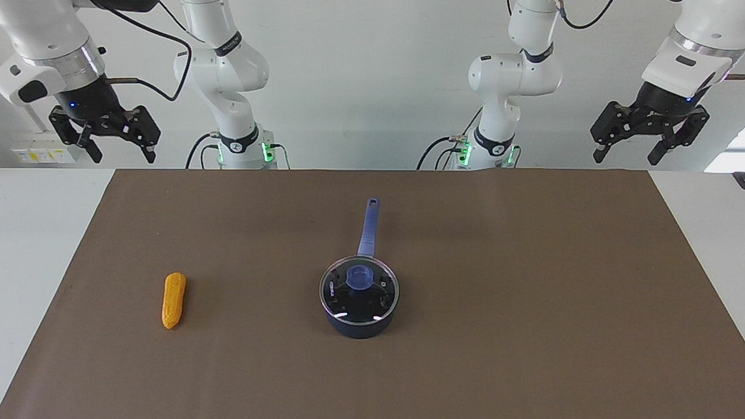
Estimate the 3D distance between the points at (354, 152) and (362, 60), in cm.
47.4
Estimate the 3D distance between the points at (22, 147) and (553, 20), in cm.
214.6
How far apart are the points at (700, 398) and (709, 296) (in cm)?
27.5
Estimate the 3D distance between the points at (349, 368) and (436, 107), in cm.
133.3
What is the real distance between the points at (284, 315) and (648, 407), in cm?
78.4
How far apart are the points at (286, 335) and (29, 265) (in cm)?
67.0
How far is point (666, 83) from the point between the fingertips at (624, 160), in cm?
19.6
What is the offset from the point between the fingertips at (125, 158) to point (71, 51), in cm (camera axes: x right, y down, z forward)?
3.9, -9.5, -19.3
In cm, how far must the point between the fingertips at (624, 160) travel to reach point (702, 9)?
24.5
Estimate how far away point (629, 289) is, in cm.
101.4
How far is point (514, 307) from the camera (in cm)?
97.7
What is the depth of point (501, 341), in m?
0.93
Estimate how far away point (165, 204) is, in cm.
115.5
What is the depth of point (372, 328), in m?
0.91
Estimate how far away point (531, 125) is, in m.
1.91
